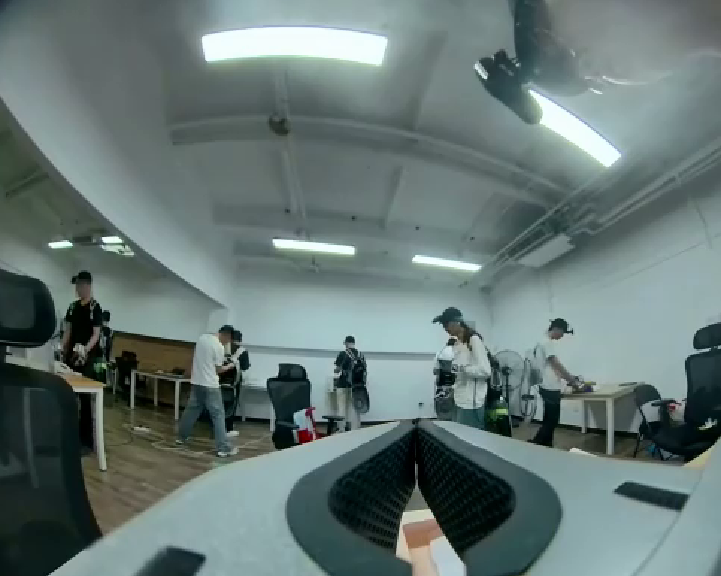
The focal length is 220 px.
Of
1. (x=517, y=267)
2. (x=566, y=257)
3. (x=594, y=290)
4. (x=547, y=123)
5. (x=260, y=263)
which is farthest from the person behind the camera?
(x=260, y=263)

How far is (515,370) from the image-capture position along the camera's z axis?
134.22 inches

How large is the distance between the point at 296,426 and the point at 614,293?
160.97 inches

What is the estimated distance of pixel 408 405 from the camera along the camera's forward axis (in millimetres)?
4045

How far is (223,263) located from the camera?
13.266ft

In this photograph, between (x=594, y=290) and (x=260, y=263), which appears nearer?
(x=594, y=290)

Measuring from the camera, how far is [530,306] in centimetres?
348.4

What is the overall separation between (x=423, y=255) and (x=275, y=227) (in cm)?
242.1

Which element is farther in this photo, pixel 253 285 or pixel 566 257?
pixel 253 285

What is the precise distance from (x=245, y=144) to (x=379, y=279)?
3.333 meters

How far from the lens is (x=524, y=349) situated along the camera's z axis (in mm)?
3475

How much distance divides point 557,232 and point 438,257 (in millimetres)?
1846

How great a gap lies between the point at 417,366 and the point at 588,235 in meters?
3.923

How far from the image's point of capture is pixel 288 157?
8.372 ft

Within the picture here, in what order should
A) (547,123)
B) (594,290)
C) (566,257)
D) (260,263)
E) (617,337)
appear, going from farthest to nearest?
(260,263)
(566,257)
(594,290)
(617,337)
(547,123)

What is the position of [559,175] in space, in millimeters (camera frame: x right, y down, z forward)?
(2605, -1657, 2213)

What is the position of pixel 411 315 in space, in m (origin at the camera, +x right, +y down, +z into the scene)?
(1.047, 0.573, 4.588)

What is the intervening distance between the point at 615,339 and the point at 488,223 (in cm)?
264.6

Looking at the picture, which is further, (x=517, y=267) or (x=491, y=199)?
(x=517, y=267)

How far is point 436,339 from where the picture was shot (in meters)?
4.458

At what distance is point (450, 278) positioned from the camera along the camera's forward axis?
4714 millimetres

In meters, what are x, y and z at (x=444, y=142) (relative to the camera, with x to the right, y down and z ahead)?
(0.831, -1.606, 2.135)

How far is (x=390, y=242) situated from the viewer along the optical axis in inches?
147.79
